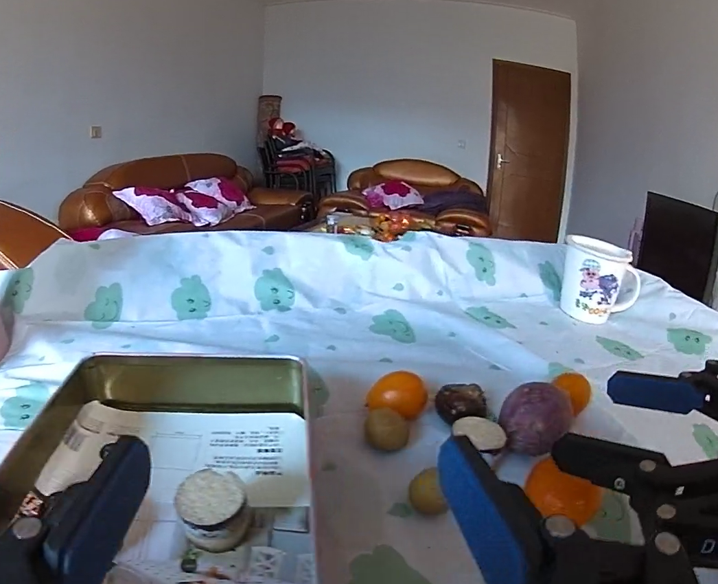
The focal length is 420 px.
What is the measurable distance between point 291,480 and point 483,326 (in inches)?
11.01

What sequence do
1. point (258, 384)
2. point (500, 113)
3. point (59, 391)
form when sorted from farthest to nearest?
point (500, 113) > point (258, 384) > point (59, 391)

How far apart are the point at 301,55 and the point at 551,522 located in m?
5.084

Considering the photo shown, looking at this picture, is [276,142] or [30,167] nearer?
[30,167]

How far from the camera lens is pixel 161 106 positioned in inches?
116.70

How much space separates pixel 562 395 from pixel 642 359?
0.258m

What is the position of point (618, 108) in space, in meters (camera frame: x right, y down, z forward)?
(2.261, -1.575, 2.838)

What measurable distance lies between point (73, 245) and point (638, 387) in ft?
1.772

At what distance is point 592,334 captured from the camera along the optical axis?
0.461 m

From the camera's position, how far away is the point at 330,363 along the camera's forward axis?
33.5 cm

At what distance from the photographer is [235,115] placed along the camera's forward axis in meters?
4.044

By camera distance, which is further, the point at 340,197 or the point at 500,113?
the point at 500,113

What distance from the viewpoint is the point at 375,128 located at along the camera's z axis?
14.232 ft

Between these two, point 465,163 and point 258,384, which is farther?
point 465,163

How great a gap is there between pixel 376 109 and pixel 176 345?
4460mm

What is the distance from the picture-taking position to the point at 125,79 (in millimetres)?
2517

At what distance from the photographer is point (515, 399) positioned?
244 mm

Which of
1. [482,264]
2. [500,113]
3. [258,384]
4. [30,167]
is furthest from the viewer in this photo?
[500,113]

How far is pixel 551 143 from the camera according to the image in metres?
3.974

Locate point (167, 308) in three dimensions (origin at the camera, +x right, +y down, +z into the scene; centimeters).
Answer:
(-19.9, 1.6, 40.6)

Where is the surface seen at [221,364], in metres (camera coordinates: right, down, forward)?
(-0.085, 0.045, 0.249)

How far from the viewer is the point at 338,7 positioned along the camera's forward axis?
4.009 metres

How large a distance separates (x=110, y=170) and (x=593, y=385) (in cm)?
297.6
